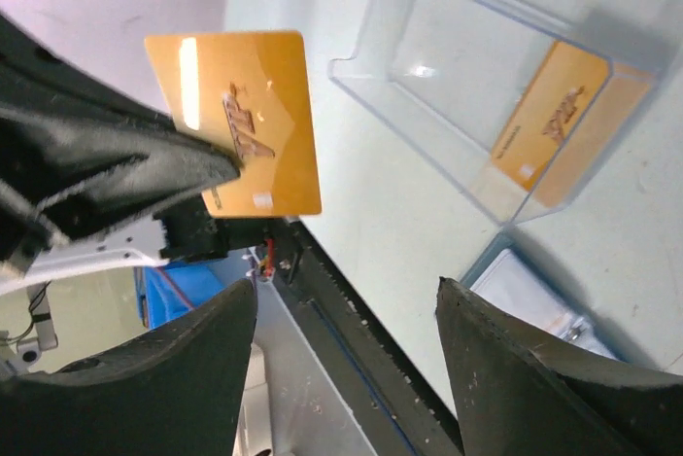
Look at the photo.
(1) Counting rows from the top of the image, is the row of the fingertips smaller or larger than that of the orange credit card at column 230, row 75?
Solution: Larger.
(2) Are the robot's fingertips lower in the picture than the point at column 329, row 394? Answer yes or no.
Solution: No.
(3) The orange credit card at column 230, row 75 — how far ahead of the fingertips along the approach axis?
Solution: 0.054m.
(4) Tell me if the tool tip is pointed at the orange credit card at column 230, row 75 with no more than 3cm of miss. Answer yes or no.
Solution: No.
